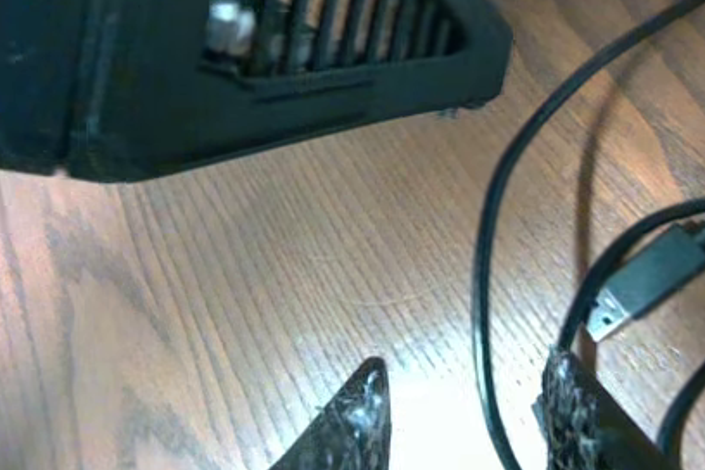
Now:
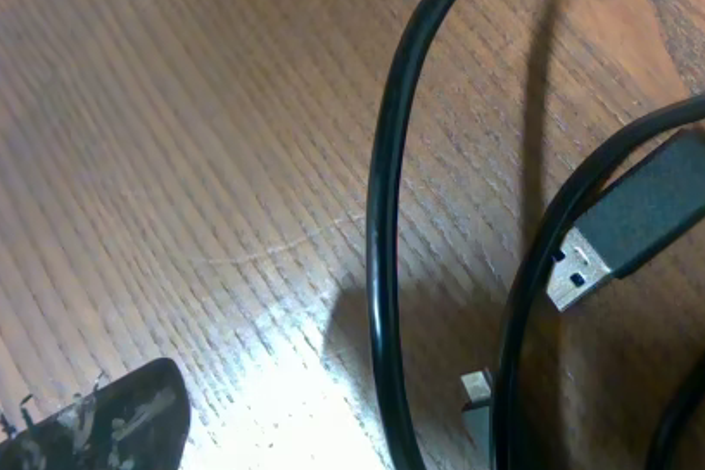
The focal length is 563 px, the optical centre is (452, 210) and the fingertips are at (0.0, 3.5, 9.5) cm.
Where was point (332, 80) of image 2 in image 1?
[449, 186]
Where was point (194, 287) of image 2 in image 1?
[354, 321]
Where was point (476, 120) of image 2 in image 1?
[543, 214]
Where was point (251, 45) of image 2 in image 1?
[397, 163]
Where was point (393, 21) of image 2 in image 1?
[489, 149]
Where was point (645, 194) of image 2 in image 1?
[650, 265]
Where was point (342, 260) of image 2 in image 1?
[454, 305]
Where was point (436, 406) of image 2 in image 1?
[516, 406]
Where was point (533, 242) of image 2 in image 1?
[578, 294]
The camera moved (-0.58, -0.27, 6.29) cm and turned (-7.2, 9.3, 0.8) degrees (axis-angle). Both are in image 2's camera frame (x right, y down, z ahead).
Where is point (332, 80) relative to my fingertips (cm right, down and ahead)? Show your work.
Same point in image 1: (449, 186)
Lens distortion: small
Corrected for the turn = (449, 186) rotated by (7.2, -9.3, -0.8) degrees = (355, 114)
Shift in y = 114 - 80 = 34 px
Pixels from centre = 114 - 210 = -96 px
Depth = (focal length · move down - pixels from centre · move ahead) / shift = (563 · (-0.27) - (-96) · 6.29) / 34 = (-152.01 - (-603.84)) / 34 = 451.83 / 34 = 13.3 cm
Right of the camera = (x - centre x) · depth / focal length = (332 - 452) · 13.3 / 563 = -2.8 cm
Down from the camera = (y - centre y) · depth / focal length = (80 - 210) · 13.3 / 563 = -3.1 cm
From the fingertips = (right, down, depth) - fingertips = (-2.8, -3.1, 13.3) - (0.0, 3.5, 9.5) = (-2.8, -6.6, 3.8) cm
Between the fingers? no
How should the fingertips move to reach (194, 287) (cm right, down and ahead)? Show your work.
Same point in image 1: (354, 321)
Lens distortion: small
Corrected for the turn = (354, 321) rotated by (7.2, -9.3, -0.8) degrees = (260, 254)
Shift in x = 260 - 194 = 66 px
Pixels from centre = 260 - 452 = -192 px
Depth = (focal length · move right - pixels from centre · move ahead) / shift = (563 · (-0.58) - (-192) · 6.29) / 66 = (-326.54 - (-1207.68)) / 66 = 881.14 / 66 = 13.4 cm
Right of the camera = (x - centre x) · depth / focal length = (194 - 452) · 13.4 / 563 = -6.1 cm
Down from the camera = (y - centre y) · depth / focal length = (287 - 210) · 13.4 / 563 = 1.8 cm
From the fingertips = (right, down, depth) - fingertips = (-6.1, 1.8, 13.4) - (0.0, 3.5, 9.5) = (-6.1, -1.7, 3.9) cm
Between the fingers? no
